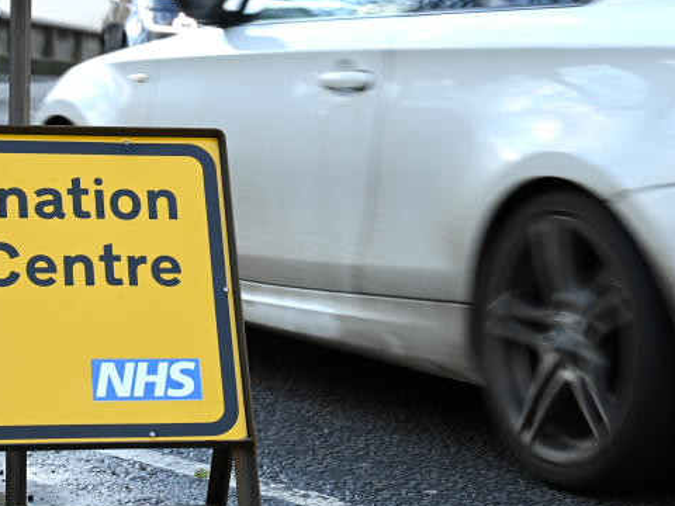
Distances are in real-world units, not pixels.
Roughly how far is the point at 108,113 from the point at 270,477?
3.13 meters

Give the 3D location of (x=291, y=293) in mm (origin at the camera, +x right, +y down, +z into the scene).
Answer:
(-130, 114, 10290)

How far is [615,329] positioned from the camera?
26.6ft

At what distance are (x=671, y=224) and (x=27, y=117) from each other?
1.64 m

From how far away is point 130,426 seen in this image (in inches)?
242

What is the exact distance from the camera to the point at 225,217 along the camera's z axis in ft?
21.4

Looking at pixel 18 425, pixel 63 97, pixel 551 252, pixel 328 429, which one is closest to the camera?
pixel 18 425

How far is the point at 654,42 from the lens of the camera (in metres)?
8.00

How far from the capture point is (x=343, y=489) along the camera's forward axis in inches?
343

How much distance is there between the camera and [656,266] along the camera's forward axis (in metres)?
7.77

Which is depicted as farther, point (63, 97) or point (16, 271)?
point (63, 97)

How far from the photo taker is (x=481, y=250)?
8863mm

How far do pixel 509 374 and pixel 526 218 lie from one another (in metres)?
0.45

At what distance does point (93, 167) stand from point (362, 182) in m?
3.19

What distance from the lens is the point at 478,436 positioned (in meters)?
9.80

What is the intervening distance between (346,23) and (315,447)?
1.25 meters

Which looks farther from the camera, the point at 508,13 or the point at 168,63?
the point at 168,63

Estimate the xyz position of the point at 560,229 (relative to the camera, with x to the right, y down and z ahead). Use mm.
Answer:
(513, -53, 8328)

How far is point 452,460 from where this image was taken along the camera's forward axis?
9274 millimetres

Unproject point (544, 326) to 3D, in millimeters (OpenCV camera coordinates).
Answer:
(490, 174, 8537)

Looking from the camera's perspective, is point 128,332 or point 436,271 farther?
point 436,271

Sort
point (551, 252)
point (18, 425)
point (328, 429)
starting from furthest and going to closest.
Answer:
point (328, 429), point (551, 252), point (18, 425)

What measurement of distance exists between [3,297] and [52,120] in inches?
255
